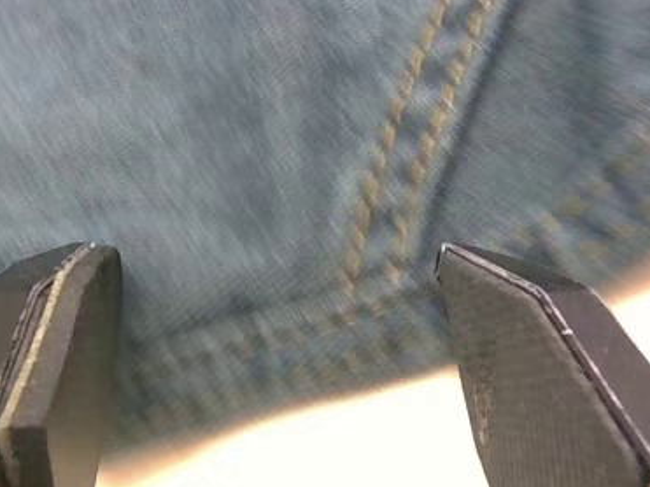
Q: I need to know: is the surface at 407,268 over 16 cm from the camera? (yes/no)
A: no
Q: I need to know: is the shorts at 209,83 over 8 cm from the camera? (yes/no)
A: yes
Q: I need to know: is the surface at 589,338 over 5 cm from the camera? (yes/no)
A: yes
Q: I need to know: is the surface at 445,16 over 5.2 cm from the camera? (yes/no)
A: yes
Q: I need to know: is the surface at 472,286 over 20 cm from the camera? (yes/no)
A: no
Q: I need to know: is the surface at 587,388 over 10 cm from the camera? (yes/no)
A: no
